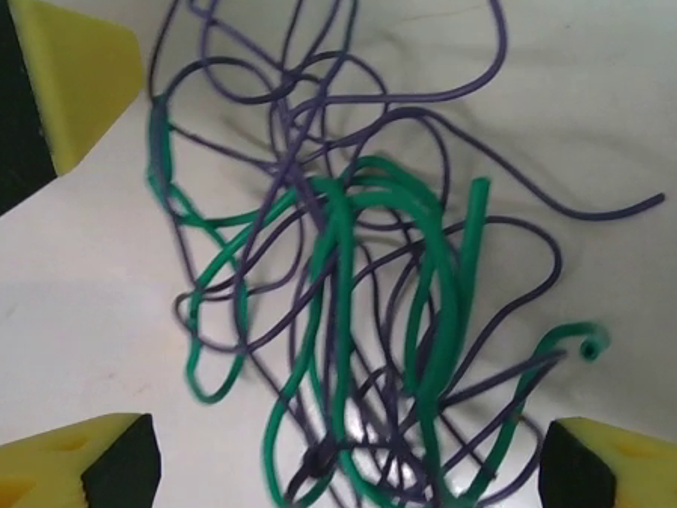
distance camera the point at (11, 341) around 24.9cm
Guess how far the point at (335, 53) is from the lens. around 17.2cm
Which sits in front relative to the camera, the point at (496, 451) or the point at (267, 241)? the point at (496, 451)
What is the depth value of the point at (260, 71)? around 18.7cm
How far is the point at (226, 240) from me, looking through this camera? around 18.9cm
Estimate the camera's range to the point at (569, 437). around 8.4cm
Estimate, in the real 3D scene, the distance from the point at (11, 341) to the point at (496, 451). around 20.6cm
